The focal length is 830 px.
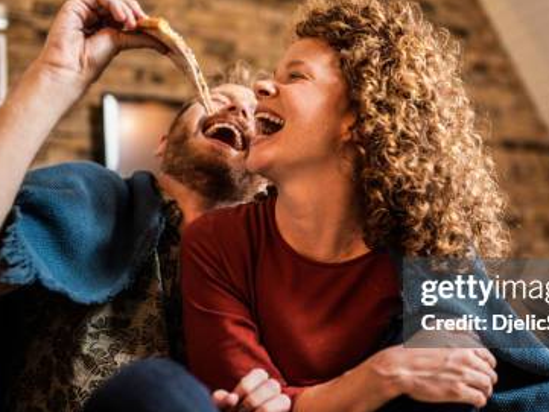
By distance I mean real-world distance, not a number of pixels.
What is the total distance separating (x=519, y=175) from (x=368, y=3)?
405 cm

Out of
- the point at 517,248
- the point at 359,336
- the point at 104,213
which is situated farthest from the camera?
the point at 517,248

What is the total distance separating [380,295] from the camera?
3.72ft

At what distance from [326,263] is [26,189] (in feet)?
1.45

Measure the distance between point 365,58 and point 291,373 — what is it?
1.62ft

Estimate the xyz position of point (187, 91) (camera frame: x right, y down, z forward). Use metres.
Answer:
(-0.45, -0.59, 4.33)

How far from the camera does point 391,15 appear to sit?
53.9 inches

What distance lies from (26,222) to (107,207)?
17 cm

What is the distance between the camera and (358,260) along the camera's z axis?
118 cm

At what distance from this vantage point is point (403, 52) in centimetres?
131

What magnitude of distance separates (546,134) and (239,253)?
456 centimetres

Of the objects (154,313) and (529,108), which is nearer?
(154,313)

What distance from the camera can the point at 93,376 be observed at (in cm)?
123

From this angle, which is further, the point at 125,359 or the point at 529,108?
the point at 529,108

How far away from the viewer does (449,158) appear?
1.28m

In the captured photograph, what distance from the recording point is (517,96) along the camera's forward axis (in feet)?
17.5

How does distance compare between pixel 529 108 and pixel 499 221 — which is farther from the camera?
pixel 529 108

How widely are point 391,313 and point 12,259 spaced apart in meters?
0.51

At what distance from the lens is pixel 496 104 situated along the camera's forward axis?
5.21m

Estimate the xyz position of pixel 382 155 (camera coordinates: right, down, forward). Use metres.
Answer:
(0.16, -0.07, 1.22)

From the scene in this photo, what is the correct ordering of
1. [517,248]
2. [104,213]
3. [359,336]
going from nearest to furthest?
1. [359,336]
2. [104,213]
3. [517,248]

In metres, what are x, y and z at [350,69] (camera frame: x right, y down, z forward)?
(0.12, -0.21, 1.29)

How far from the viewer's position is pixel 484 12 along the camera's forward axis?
529 centimetres
